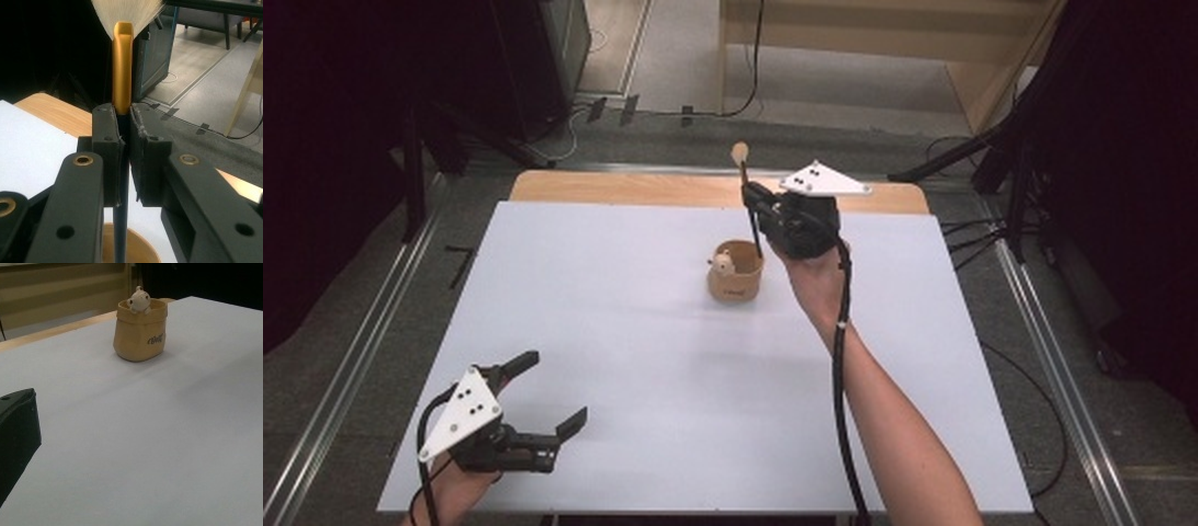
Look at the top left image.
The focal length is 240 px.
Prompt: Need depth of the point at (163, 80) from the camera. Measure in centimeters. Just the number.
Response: 230

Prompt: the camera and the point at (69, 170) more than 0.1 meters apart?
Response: no

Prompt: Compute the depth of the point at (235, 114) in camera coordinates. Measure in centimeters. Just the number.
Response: 158

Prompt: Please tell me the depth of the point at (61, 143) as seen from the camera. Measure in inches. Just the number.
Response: 16

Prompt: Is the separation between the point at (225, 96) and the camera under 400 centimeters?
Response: yes

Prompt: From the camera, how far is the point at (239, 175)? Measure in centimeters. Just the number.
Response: 142

